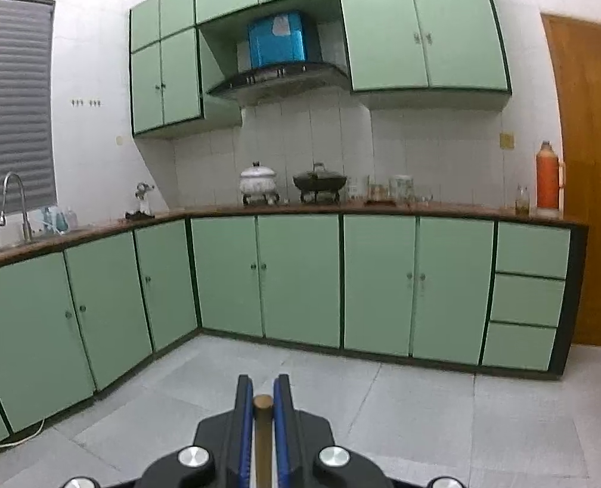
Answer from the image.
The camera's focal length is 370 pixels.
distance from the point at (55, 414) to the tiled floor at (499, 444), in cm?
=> About 186.7 cm.
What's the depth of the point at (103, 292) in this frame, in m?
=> About 1.524 m.
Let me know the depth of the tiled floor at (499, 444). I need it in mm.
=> About 1083 mm.
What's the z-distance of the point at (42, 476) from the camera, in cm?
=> About 88.1 cm.
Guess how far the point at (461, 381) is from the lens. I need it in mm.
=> About 1550 mm.
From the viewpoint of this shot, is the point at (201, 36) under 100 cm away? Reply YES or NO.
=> NO.
